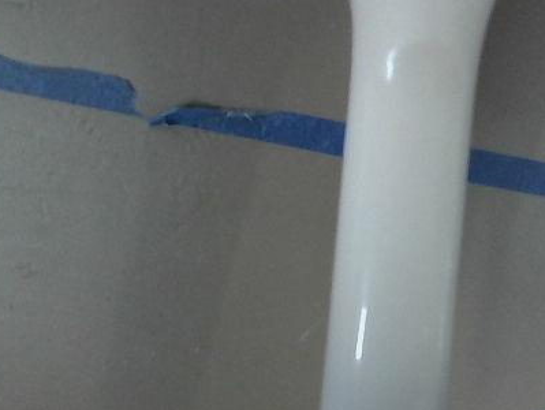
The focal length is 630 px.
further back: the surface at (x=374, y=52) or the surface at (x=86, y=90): surface at (x=86, y=90)
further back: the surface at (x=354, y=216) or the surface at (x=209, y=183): surface at (x=209, y=183)
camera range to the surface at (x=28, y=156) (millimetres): 183
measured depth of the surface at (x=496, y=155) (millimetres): 173
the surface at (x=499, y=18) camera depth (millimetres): 161
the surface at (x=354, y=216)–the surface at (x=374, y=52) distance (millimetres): 29
